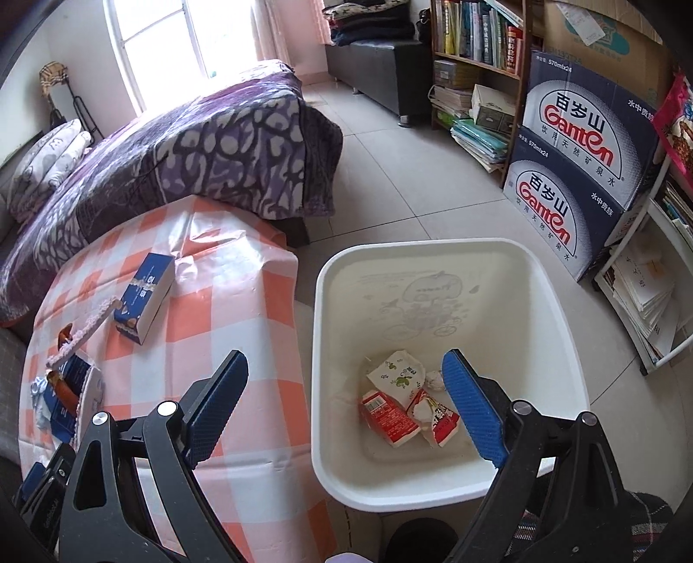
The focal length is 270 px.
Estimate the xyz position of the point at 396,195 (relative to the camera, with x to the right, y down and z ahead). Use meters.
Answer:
(0.140, -0.247, 0.715)

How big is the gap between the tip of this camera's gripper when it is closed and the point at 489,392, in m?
0.071

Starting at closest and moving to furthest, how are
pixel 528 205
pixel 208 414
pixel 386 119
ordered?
pixel 208 414, pixel 528 205, pixel 386 119

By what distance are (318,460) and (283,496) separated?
0.041 m

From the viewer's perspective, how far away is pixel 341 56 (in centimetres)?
126.3

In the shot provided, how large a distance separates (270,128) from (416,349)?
43.1 centimetres

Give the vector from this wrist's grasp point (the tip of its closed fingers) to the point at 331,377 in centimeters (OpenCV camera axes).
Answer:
(-1.3, 3.9, 7.6)

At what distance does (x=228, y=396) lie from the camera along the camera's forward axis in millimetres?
87

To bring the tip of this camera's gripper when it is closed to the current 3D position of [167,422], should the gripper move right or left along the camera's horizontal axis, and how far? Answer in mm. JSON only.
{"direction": "left", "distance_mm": 54}

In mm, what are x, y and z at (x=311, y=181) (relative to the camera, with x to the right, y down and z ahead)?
(-62, -179, 445)

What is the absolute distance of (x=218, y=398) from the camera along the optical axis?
3.13 inches

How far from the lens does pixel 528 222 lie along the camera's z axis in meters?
0.605

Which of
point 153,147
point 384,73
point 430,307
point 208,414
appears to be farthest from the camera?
point 384,73

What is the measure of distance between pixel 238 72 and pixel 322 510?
4.773 ft

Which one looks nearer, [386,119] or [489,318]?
[489,318]

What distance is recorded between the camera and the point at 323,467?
144 millimetres

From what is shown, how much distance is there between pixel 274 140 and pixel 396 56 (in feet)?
2.499

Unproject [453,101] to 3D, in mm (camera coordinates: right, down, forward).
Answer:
(384, -654, 740)

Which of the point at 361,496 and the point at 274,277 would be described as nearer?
the point at 361,496

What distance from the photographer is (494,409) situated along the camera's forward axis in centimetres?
6.8

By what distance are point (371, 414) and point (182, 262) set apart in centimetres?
33.0

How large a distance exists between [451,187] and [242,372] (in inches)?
30.75

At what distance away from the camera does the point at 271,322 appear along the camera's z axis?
0.227 meters

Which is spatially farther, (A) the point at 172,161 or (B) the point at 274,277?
(A) the point at 172,161

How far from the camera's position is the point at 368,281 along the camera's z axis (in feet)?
0.909

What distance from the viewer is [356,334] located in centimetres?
34.5

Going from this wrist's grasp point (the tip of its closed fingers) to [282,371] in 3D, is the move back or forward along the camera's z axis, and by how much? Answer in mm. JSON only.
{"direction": "forward", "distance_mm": 75}
